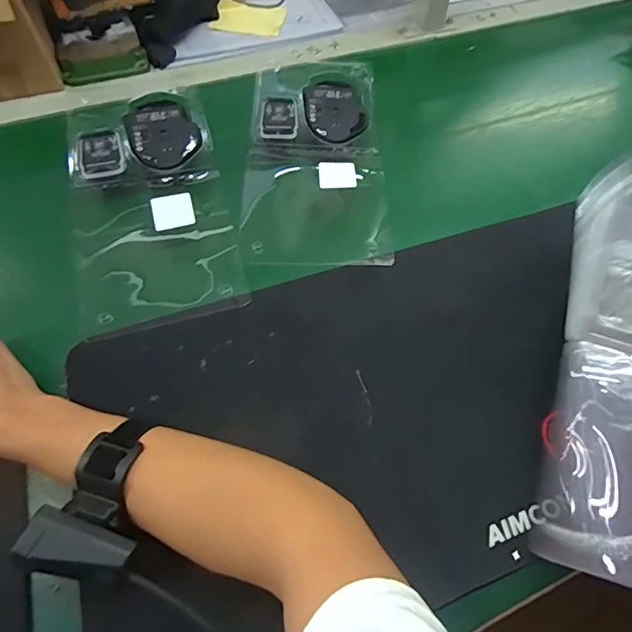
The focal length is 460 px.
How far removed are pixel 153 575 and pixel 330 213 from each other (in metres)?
0.366

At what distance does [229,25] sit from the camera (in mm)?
724

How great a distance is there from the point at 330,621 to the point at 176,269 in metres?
0.364

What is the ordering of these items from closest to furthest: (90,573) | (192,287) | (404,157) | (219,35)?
(90,573) → (192,287) → (404,157) → (219,35)

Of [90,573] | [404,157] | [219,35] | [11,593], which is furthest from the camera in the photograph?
[219,35]

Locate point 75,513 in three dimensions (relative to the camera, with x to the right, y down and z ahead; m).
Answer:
(-0.159, 0.130, 0.329)

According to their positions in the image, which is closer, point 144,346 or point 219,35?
point 144,346

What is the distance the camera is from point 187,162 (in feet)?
1.751

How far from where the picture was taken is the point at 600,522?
34.9 cm

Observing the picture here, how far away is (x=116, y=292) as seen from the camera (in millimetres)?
462

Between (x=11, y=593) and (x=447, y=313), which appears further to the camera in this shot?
(x=447, y=313)

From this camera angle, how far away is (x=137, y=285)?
1.524ft

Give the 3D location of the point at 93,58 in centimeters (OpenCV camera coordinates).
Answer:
(-31.7, -37.1, 66.0)

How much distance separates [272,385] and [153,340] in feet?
0.387

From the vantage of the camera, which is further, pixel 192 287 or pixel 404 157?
pixel 404 157

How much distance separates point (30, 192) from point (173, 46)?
0.303 metres

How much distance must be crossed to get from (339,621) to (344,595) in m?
0.012

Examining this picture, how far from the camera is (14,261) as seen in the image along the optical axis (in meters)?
0.545

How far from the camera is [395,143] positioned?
62.9 cm

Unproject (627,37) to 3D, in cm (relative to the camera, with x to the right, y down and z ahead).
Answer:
(52.1, -46.7, 71.5)

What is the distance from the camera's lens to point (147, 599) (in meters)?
0.357

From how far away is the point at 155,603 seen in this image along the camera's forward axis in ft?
1.168

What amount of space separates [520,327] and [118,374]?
0.382 metres
